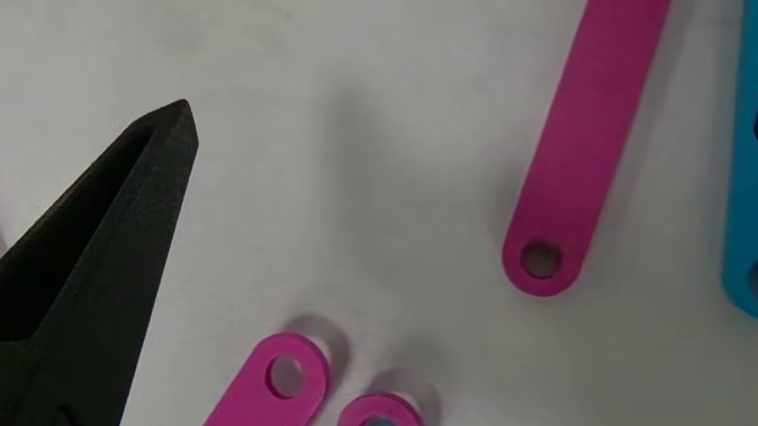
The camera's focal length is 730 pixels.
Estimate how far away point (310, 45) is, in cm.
18.6
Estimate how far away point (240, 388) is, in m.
0.165
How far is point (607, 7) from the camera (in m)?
0.164
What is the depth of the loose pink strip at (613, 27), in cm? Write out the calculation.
Real span ≈ 1.8 cm
Opposite edges: (581, 16), (658, 42)
Apparent span = sqrt((658 - 581)^2 + (42 - 16)^2) = 81 px
Depth = focal length * real span / apparent span = 730 * 1.8 / 81 = 16.2 cm
